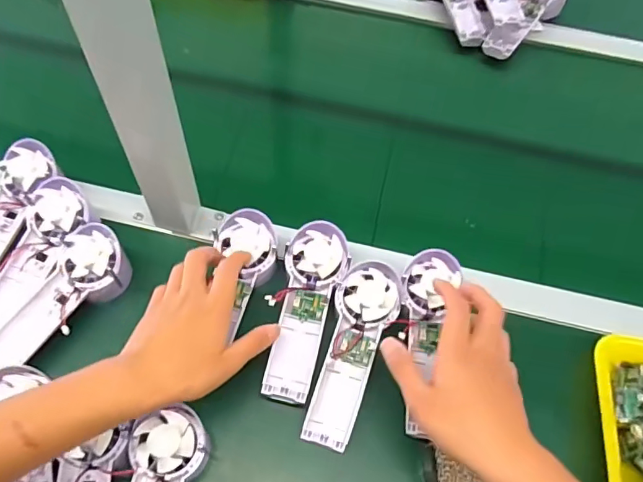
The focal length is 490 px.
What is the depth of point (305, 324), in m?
0.453
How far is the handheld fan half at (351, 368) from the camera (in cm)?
45.8
